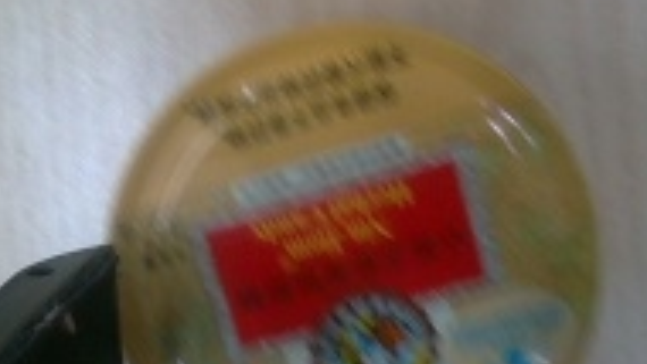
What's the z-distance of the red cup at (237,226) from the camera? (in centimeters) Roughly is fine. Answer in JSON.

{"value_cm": null}

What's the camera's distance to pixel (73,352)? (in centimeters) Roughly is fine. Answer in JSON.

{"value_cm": 8}

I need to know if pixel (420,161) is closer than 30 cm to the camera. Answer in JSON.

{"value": true}

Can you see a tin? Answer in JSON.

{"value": true}

